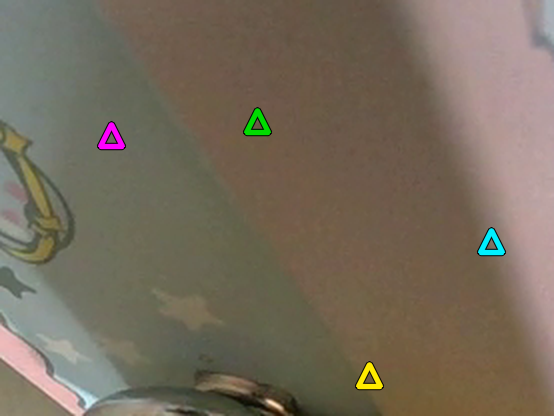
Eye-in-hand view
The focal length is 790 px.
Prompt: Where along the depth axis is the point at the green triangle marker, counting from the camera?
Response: 0.048 m

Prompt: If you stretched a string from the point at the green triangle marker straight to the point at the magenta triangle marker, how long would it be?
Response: 0.012 m

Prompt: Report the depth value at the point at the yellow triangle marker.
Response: 0.066 m

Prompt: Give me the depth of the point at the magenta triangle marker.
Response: 0.054 m

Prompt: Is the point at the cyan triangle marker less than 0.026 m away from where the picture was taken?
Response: no

